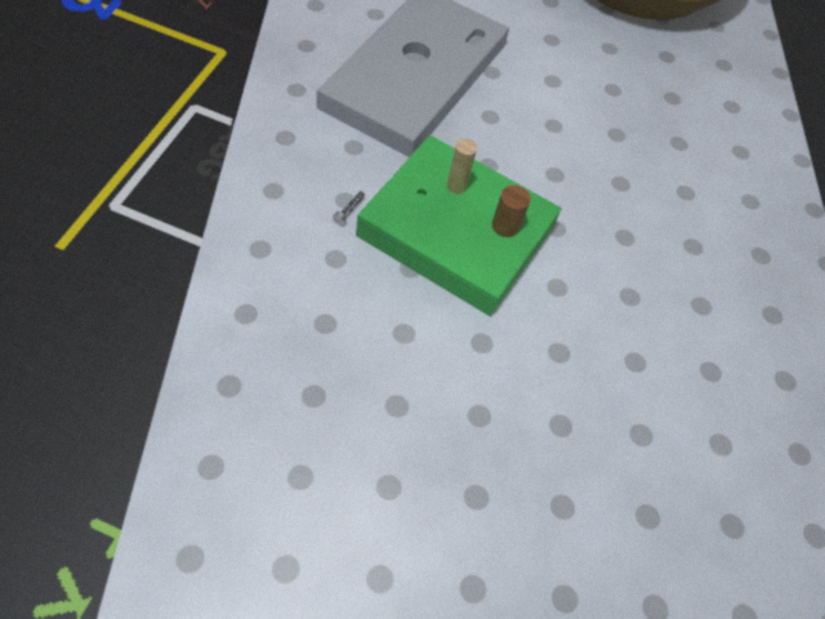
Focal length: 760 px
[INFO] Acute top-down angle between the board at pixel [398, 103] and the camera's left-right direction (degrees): 59
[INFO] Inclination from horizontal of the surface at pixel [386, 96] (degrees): 0
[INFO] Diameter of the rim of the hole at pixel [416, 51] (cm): 1.3
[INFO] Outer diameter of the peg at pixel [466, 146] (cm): 0.8
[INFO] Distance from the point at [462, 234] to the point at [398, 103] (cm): 7.6
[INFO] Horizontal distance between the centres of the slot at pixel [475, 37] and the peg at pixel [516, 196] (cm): 11.5
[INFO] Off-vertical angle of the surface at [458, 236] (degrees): 90
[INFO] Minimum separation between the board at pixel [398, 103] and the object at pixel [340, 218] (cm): 3.1
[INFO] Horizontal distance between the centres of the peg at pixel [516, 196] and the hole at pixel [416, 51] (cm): 10.8
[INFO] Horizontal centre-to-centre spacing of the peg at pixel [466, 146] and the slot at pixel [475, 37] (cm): 9.7
